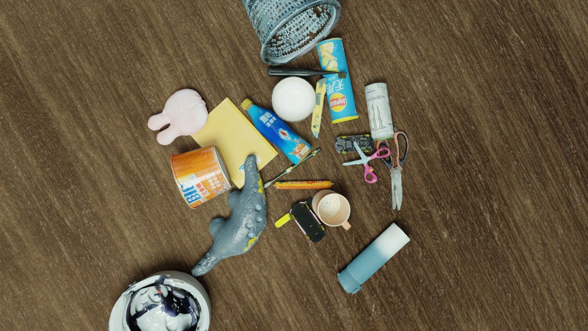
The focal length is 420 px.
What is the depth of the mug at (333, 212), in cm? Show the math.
Endpoints: (330, 189), (330, 226)
True size ≈ 9.5 cm
Apparent size = 226 - 189 = 37 px
Distance from the camera = focal length * true size / apparent size = 420 * 9.5 / 37 = 107.8 cm
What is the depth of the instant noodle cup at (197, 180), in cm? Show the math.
Endpoints: (172, 155), (196, 207)
True size ≈ 14.6 cm
Apparent size = sqrt((196 - 172)^2 + (207 - 155)^2) = 57 px
Distance from the camera = focal length * true size / apparent size = 420 * 14.6 / 57 = 107.6 cm
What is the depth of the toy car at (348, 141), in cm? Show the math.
Endpoints: (334, 145), (373, 142)
True size ≈ 10.5 cm
Apparent size = sqrt((373 - 334)^2 + (145 - 142)^2) = 39 px
Distance from the camera = focal length * true size / apparent size = 420 * 10.5 / 39 = 113.1 cm
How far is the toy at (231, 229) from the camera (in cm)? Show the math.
Endpoints: (256, 157), (191, 272)
True size ≈ 34.6 cm
Apparent size = sqrt((256 - 191)^2 + (272 - 157)^2) = 132 px
Distance from the camera = focal length * true size / apparent size = 420 * 34.6 / 132 = 110.1 cm
